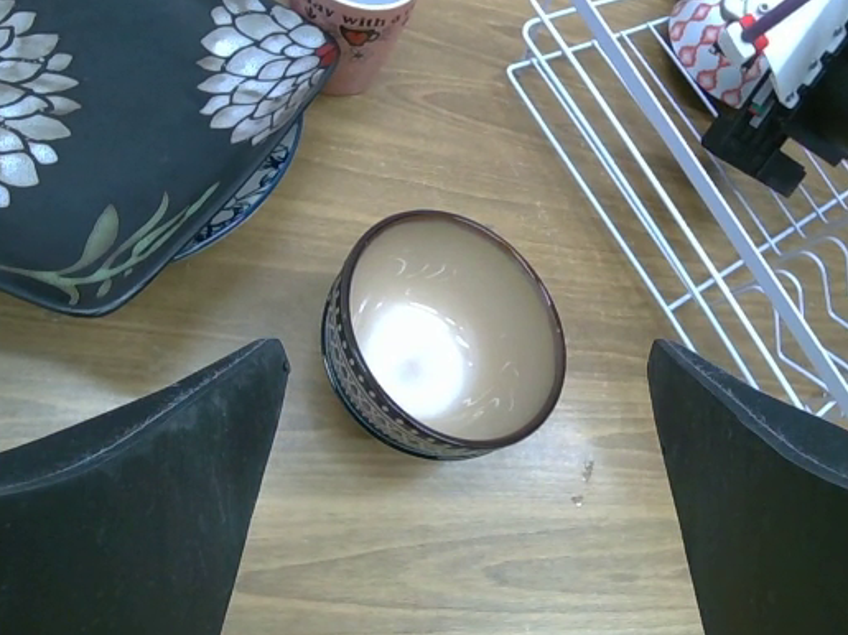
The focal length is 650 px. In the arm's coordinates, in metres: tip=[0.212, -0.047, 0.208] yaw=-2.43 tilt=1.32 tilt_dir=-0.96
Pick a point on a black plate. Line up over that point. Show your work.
Black plate: at (78, 119)
Where the gripper would land: (339, 468)
Offset right in the image ≈ -0.135 m
Offset up in the image ≈ 0.135 m
Image right, in the arm's axes = (cos(yaw), sin(yaw)) = (cos(-2.43), sin(-2.43)) = (-0.757, -0.653)
Image up, in the arm's axes = (-sin(yaw), cos(yaw)) = (0.653, -0.757)
Move = offset right · image right + offset up · image up = -0.135 · (-0.757, -0.653) + 0.135 · (0.653, -0.757) = (0.190, -0.014) m
Goal = tip + move = (0.212, -0.047) + (0.190, -0.014) = (0.402, -0.061) m
Length of the move = √(0.190² + (-0.014)²) = 0.191 m
Lined up to begin with (within 0.02 m)? 0.191 ≥ 0.02, so no
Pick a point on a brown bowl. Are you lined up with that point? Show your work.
Brown bowl: at (443, 333)
Where the gripper would land: (339, 468)
Offset right in the image ≈ 0.036 m
Offset up in the image ≈ 0.057 m
Image right, in the arm's axes = (cos(yaw), sin(yaw)) = (cos(-2.43), sin(-2.43)) = (-0.757, -0.653)
Image up, in the arm's axes = (-sin(yaw), cos(yaw)) = (0.653, -0.757)
Move = offset right · image right + offset up · image up = 0.036 · (-0.757, -0.653) + 0.057 · (0.653, -0.757) = (0.010, -0.067) m
Goal = tip + move = (0.212, -0.047) + (0.010, -0.067) = (0.222, -0.114) m
Length of the move = √(0.010² + (-0.067)²) = 0.068 m
Lined up (within 0.02 m)? 0.068 ≥ 0.02, so no
